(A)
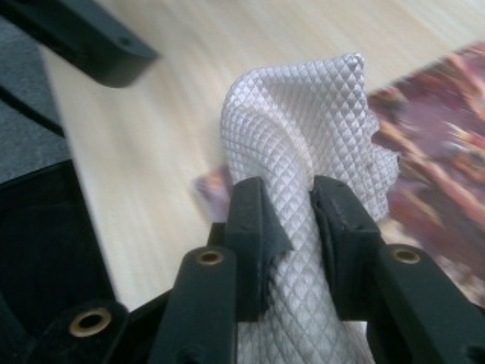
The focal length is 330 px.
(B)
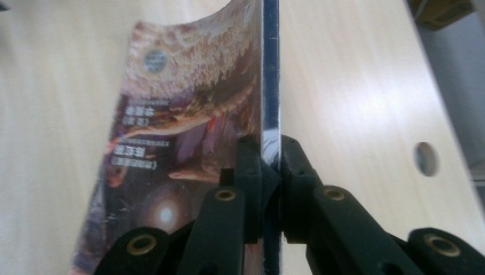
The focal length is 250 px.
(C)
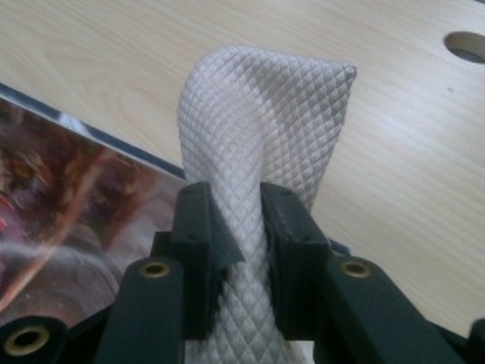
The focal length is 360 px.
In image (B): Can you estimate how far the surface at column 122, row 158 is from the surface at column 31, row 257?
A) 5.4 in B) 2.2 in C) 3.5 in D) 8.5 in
C)

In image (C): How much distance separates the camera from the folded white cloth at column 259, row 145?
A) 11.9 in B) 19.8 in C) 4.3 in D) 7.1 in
C)

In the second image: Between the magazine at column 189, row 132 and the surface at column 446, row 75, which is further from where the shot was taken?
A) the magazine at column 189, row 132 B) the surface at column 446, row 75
B)

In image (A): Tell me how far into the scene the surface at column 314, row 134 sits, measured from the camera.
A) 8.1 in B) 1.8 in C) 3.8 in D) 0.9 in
C)

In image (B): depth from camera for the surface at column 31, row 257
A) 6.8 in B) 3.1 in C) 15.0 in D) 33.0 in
A)

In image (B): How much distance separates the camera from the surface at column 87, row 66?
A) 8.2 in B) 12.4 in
A)

